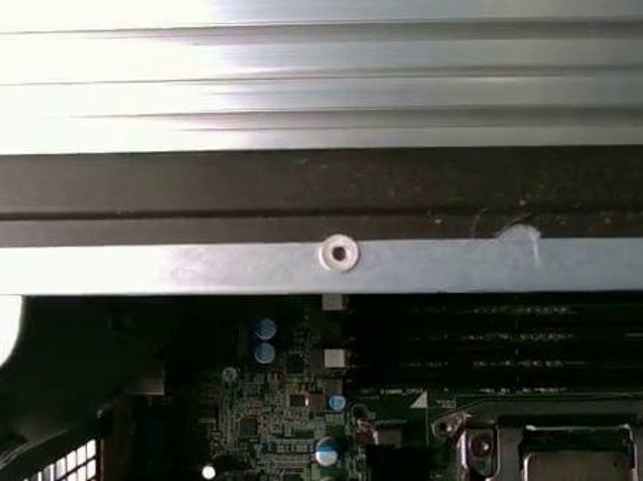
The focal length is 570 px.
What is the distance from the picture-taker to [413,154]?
0.071 meters

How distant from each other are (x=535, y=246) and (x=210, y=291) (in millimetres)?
42

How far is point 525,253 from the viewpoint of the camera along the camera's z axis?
0.232 feet

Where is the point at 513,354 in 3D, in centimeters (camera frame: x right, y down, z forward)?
(7.3, 4.4, 21.2)

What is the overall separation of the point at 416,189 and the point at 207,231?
27 mm

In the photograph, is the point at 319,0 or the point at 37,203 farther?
the point at 319,0

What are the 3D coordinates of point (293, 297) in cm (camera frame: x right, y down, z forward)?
(-1.1, 2.2, 22.2)

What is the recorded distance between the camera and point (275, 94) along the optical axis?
25.4 cm

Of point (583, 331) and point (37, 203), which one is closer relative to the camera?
point (37, 203)

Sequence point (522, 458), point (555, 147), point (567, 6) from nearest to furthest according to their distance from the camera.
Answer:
point (555, 147) → point (522, 458) → point (567, 6)

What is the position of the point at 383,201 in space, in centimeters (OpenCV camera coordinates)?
(0.8, -0.5, 7.2)

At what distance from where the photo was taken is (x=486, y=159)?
0.070 metres

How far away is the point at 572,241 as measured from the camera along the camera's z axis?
7.0 centimetres

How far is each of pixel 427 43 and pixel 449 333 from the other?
128 mm

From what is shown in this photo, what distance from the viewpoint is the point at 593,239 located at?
0.070m

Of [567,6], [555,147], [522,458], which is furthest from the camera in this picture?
[567,6]

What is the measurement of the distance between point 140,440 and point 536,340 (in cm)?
15.3

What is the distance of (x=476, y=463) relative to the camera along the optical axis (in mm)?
207

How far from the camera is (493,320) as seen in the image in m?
0.214

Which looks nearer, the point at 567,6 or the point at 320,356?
the point at 320,356

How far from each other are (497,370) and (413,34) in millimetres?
149

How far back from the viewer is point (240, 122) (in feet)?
0.840
